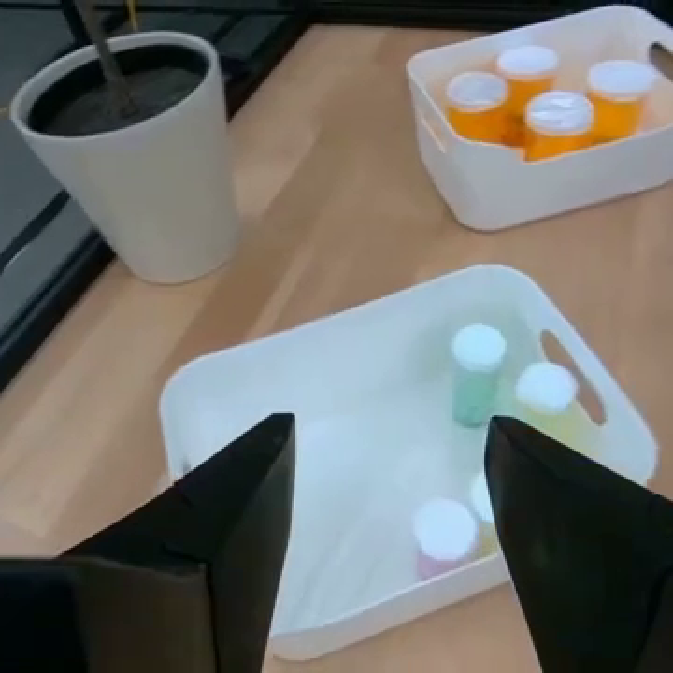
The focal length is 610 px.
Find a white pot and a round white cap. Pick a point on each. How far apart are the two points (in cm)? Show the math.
White pot: at (143, 174), depth ≈ 37.4 cm
Round white cap: at (546, 386), depth ≈ 28.9 cm
Offset in the image plane ≈ 25.4 cm
Depth offset = 37.4 − 28.9 = 8.5 cm
Distance = √(offset in the image plane² + depth offset²) = √(25.4² + 8.5²) = 26.8 cm
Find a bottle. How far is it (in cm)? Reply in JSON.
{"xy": [479, 344], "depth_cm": 31.1}
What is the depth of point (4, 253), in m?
1.915
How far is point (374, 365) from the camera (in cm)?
34.7
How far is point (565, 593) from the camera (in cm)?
7.7
